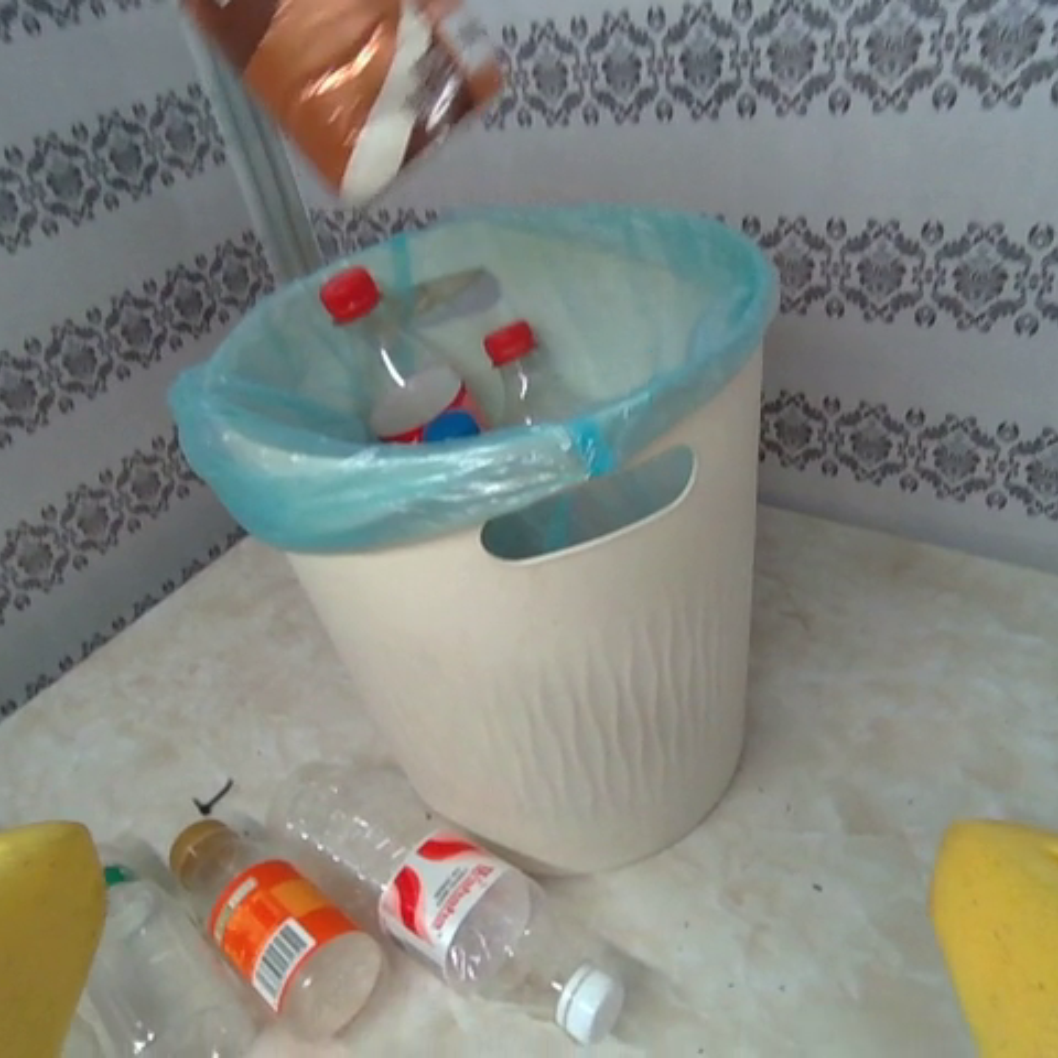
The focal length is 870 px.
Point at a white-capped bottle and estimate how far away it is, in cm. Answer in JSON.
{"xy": [411, 876], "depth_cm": 44.0}
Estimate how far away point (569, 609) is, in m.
0.348
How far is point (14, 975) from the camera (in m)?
0.078
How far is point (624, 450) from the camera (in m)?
0.298
